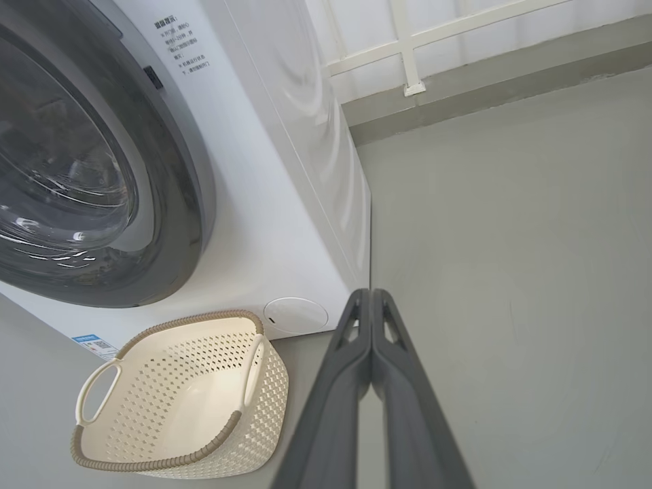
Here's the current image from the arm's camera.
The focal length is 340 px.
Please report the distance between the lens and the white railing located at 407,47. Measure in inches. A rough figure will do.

37 inches

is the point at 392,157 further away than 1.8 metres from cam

No

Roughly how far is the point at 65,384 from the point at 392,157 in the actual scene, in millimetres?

980 millimetres

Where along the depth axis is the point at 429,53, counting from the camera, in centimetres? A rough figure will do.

101 centimetres

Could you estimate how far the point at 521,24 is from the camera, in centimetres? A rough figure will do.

93 centimetres

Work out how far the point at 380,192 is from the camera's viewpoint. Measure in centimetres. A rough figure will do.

83 centimetres

